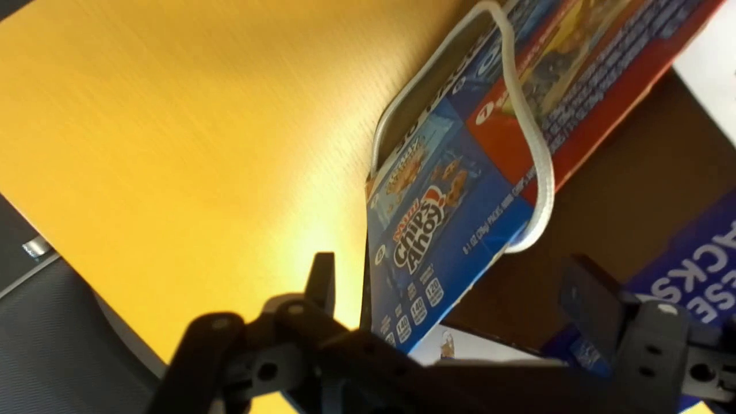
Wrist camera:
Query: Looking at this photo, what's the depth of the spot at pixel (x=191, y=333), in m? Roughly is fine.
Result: 0.10 m
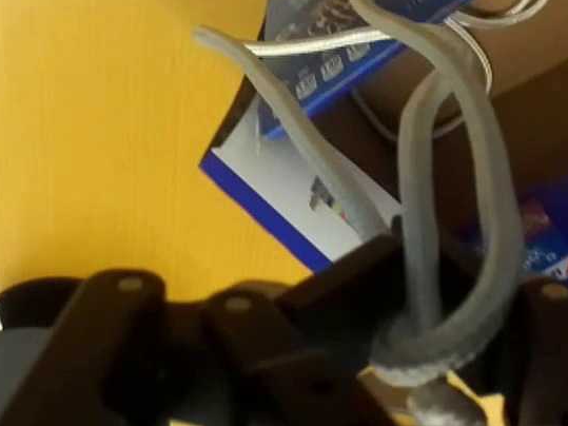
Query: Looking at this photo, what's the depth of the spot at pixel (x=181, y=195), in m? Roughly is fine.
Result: 0.63 m
